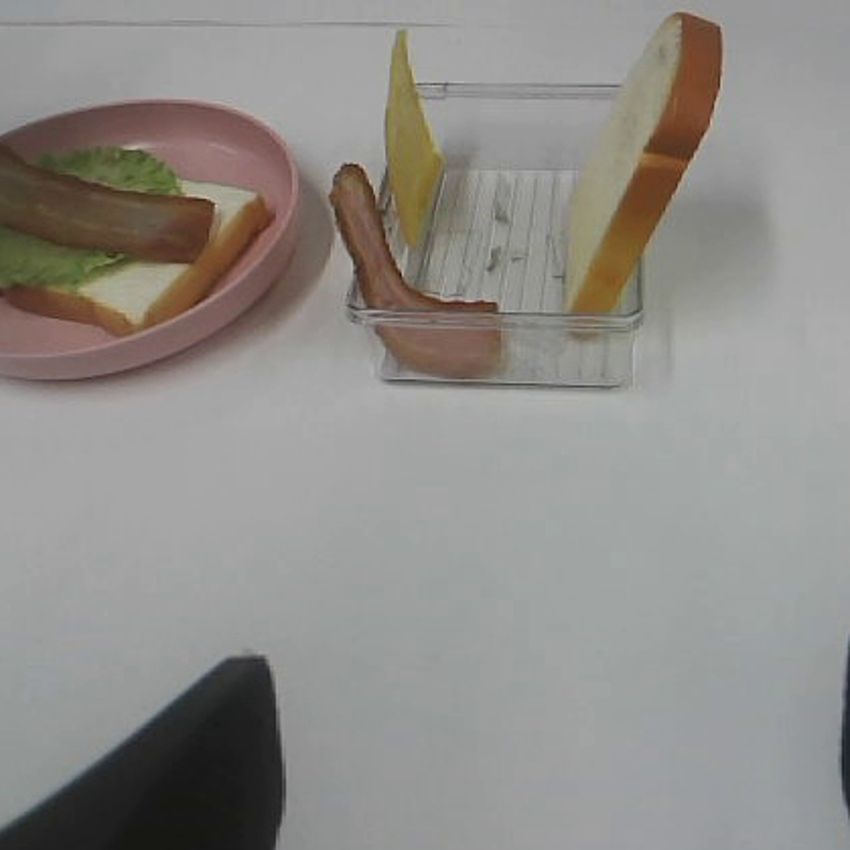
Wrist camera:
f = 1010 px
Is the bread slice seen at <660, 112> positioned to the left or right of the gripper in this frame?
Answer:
Right, as far as I can tell.
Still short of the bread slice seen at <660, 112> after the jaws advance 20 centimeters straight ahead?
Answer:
Yes
